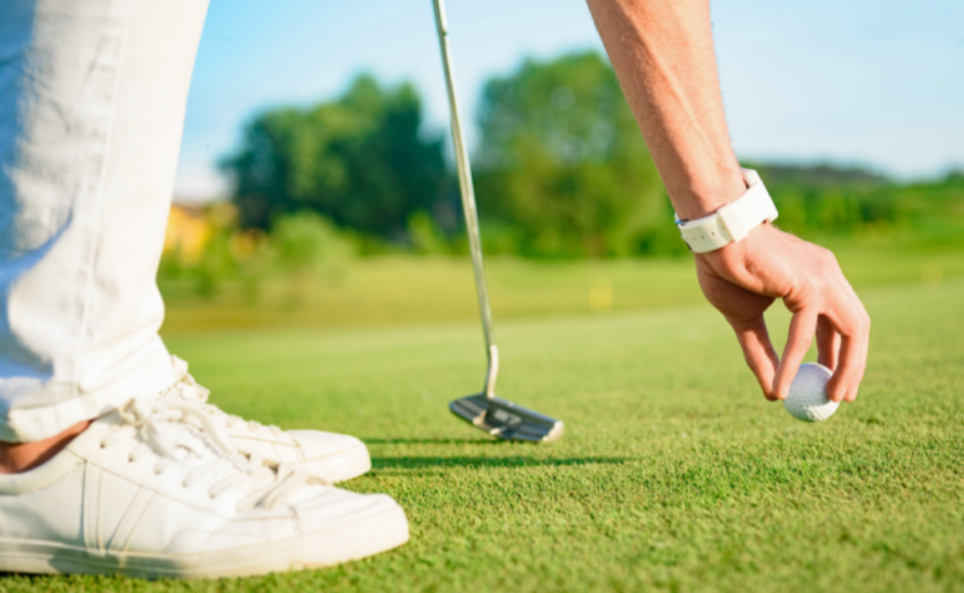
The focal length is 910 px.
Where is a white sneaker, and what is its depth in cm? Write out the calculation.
Pixel: (279, 441)
Endpoints: (171, 389), (362, 473)
Span in the image = √((362 - 171)² + (473 - 389)²) = 209 px
Real span ≈ 17.3 cm
Depth = focal length × real span / span in the image = 910 × 17.3 / 209 = 75.3 cm
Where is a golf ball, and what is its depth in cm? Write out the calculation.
Pixel: (810, 395)
Endpoints: (809, 421), (811, 363)
Span in the image = √((811 - 809)² + (421 - 363)²) = 58 px
Real span ≈ 4.4 cm
Depth = focal length × real span / span in the image = 910 × 4.4 / 58 = 69.0 cm
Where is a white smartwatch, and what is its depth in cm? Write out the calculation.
Pixel: (730, 218)
Endpoints: (688, 245), (768, 193)
Span in the image = √((768 - 688)² + (245 - 193)²) = 95 px
Real span ≈ 6.2 cm
Depth = focal length × real span / span in the image = 910 × 6.2 / 95 = 59.4 cm
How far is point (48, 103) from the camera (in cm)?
57.4
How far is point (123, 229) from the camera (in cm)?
58.8
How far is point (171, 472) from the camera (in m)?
0.606
